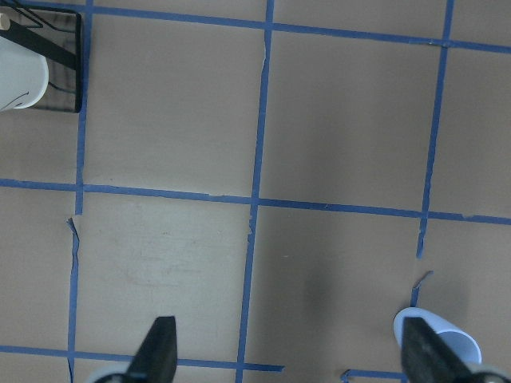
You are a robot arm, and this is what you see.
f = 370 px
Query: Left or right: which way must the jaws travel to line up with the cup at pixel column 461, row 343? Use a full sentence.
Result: Aligning the TCP with the cup at pixel column 461, row 343 requires a shift to the right.
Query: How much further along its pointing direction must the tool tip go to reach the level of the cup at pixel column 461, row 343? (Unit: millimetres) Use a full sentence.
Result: Only counting the approach direction, the cup at pixel column 461, row 343 is forward of the fingertip plane by 277 millimetres.
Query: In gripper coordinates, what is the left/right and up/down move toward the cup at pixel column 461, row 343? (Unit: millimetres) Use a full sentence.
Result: To center the cup at pixel column 461, row 343 on the tool axis, the gripper moves 238 millimetres right and 158 millimetres down.
